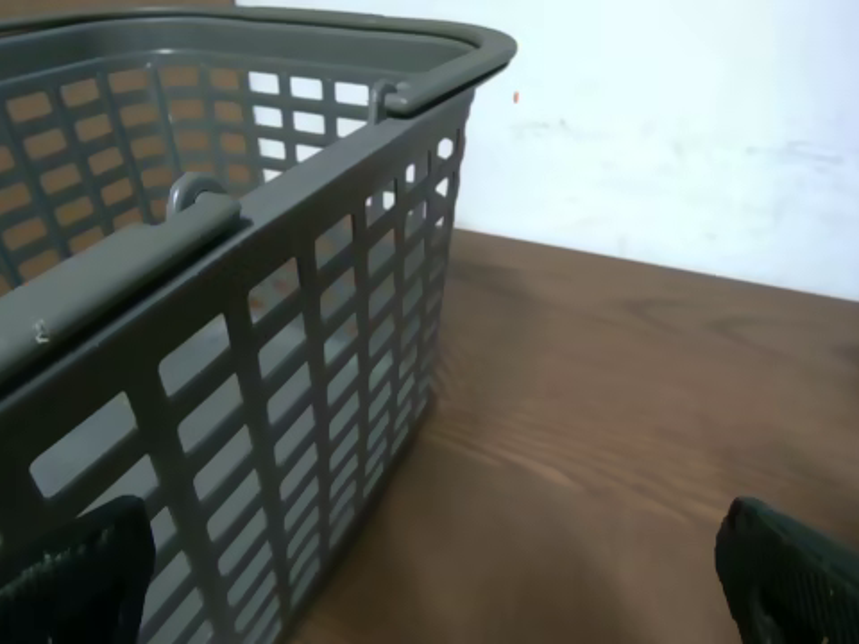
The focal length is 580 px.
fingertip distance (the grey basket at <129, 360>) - 7.0 centimeters.
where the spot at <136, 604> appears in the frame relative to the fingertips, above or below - Below.
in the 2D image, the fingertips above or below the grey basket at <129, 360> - Below.
